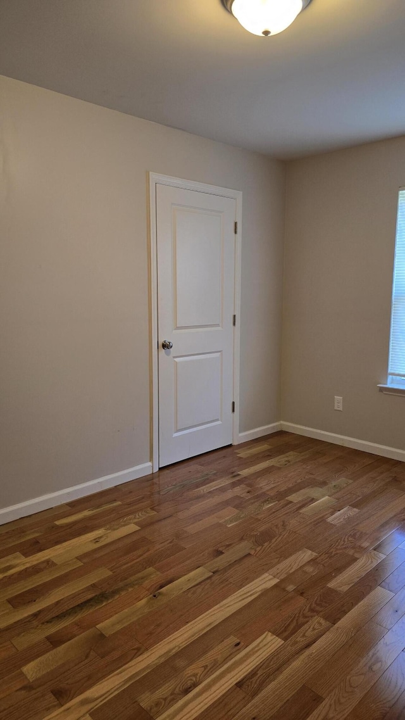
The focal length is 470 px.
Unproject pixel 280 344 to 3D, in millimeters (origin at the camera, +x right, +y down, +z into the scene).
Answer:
(744, -145, 4438)

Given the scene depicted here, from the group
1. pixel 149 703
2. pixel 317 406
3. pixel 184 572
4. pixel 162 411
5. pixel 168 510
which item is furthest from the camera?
pixel 317 406

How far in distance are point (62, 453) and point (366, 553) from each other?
1.83m

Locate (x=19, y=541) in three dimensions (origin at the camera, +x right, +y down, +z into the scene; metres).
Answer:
(-0.98, 0.97, 2.49)

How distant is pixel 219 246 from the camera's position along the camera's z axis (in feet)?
12.1

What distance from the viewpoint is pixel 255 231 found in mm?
4016

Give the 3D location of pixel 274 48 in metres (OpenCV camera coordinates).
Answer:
(0.33, -1.43, 2.13)

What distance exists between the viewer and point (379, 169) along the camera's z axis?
360cm

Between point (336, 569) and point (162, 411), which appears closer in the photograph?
point (336, 569)

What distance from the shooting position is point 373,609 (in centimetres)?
197

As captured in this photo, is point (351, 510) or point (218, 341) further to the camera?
point (218, 341)

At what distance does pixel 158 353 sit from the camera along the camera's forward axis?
11.0 feet

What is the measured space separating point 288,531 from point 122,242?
2.05m

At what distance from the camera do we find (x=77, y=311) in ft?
9.45

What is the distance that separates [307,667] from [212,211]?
117 inches

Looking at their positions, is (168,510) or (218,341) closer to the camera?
(168,510)

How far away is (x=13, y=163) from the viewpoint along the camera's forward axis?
2529 mm

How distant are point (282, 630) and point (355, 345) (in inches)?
101

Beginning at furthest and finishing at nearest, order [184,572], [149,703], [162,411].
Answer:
[162,411], [184,572], [149,703]

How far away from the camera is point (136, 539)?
2502 mm

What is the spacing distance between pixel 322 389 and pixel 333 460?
706mm

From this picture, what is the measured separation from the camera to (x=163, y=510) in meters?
2.84

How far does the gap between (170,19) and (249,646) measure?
98.9 inches
